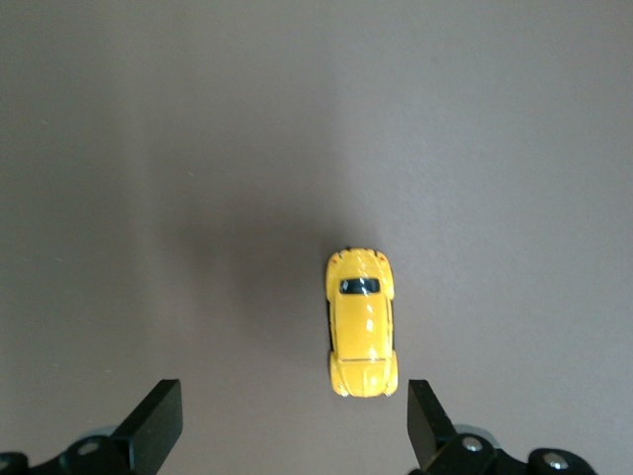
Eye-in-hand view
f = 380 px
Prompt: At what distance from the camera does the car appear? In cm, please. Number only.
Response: 25.0

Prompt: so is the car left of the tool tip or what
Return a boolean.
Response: False

